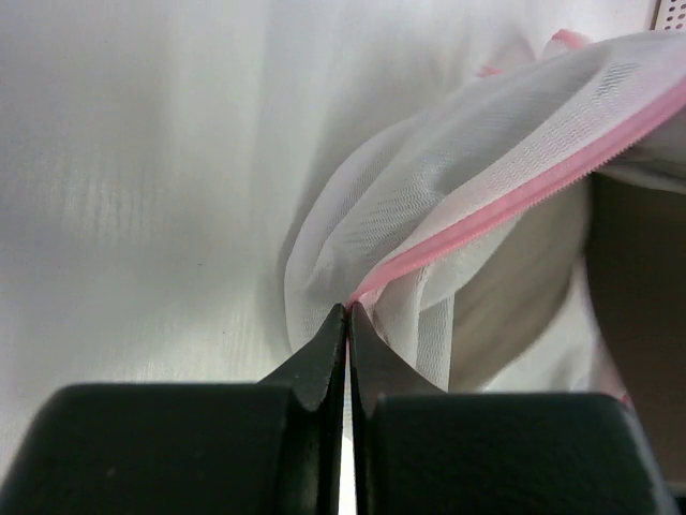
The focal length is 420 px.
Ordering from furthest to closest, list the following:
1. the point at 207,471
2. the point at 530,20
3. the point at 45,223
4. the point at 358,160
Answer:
the point at 530,20
the point at 358,160
the point at 45,223
the point at 207,471

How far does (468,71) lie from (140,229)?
8.04 inches

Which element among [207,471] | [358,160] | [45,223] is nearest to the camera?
[207,471]

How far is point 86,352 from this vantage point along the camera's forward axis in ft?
0.41

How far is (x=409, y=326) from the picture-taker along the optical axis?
13.8 centimetres

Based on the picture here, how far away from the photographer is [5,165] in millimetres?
103

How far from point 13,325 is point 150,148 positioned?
0.201 feet

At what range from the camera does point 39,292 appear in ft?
0.37

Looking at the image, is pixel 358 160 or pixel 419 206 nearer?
pixel 419 206

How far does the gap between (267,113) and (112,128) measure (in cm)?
5.4

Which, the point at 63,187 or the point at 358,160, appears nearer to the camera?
the point at 63,187

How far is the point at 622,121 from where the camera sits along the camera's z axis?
0.11 meters

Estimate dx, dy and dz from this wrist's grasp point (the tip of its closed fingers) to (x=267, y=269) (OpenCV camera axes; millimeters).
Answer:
(-31, -14, 18)

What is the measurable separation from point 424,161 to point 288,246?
67 mm

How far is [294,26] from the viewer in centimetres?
15.5

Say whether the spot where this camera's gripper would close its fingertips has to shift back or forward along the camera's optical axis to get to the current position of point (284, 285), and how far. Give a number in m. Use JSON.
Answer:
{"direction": "forward", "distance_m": 0.022}

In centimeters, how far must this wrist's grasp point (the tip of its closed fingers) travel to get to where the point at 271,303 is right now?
3.7

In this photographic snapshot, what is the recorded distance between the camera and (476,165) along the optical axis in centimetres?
13.0

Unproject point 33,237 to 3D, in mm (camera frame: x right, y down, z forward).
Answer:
(-83, -6, 110)

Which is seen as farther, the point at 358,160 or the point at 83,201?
the point at 358,160

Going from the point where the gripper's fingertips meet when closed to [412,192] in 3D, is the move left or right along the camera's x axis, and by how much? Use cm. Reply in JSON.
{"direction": "right", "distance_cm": 2.2}

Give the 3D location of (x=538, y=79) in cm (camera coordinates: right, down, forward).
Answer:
(6.1, -5.8, 13.5)

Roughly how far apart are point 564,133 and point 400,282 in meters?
0.07

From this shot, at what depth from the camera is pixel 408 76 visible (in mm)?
207

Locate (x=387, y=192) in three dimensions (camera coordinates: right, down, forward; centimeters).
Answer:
(1.3, -2.2, 13.7)

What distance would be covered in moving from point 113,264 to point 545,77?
0.15 m

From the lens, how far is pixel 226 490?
0.098ft
